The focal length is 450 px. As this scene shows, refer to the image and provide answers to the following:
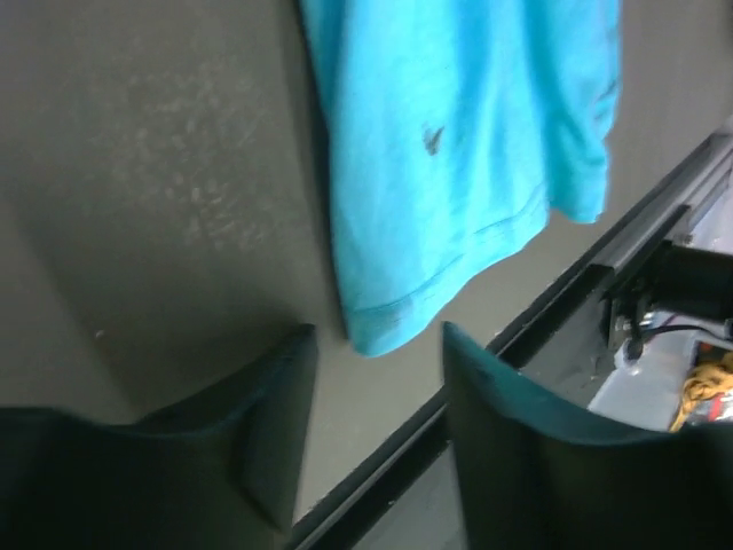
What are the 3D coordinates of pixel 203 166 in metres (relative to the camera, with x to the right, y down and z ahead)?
(-0.042, -0.027, 0.112)

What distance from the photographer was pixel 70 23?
0.284 feet

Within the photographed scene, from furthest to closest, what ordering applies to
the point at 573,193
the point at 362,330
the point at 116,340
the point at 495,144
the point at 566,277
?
the point at 566,277, the point at 573,193, the point at 495,144, the point at 362,330, the point at 116,340

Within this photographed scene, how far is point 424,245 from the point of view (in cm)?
16.3

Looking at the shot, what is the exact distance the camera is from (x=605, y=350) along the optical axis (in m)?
0.382

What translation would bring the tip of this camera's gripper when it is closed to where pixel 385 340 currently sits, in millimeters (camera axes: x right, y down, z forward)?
(4, 4, 11)

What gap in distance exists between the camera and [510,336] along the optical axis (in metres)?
0.284

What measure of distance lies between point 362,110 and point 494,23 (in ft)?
0.229

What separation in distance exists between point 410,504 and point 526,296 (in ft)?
0.429

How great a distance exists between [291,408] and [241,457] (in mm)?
38

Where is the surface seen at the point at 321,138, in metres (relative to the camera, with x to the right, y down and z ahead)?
(-0.015, -0.041, 0.134)

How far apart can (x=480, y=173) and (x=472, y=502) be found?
0.122m

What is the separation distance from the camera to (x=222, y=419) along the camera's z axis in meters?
0.071

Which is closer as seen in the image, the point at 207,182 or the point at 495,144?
the point at 207,182

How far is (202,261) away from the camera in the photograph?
11.8cm

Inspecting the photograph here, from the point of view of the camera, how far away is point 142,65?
0.318 feet

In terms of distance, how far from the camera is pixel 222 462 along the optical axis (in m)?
0.063

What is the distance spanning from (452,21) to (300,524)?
0.199 m

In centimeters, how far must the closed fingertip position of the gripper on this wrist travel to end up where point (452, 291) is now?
4.9

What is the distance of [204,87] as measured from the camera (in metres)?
0.107

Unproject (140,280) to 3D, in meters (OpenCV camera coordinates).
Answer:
(-0.057, 0.001, 0.108)

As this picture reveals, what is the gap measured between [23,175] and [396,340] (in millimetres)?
118

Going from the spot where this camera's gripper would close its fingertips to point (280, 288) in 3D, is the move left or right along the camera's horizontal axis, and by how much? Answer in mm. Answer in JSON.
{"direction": "left", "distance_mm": 29}

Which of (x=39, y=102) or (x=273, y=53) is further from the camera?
(x=273, y=53)

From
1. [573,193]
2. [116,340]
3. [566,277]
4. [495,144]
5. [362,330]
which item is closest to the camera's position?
[116,340]

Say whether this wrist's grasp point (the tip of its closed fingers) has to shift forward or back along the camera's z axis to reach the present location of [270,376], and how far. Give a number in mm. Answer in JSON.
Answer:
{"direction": "back", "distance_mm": 52}

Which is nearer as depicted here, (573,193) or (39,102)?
(39,102)
